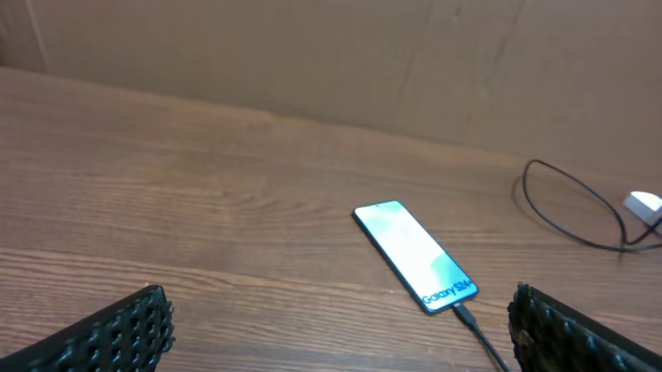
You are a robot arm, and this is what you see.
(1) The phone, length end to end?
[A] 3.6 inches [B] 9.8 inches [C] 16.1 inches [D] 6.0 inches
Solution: D
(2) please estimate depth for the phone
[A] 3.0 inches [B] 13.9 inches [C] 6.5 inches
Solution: B
